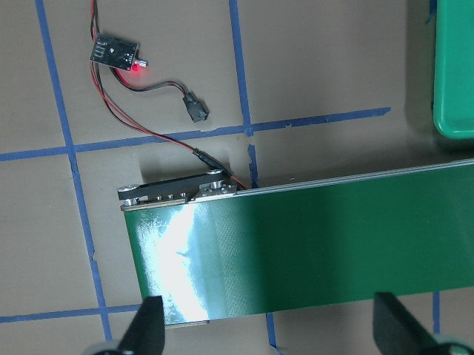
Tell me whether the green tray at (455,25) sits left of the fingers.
no

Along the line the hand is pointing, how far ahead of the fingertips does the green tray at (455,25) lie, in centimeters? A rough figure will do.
approx. 29 cm

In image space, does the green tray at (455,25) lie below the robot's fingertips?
no

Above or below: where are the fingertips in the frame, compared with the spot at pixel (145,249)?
below

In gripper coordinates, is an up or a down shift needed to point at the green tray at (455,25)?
up

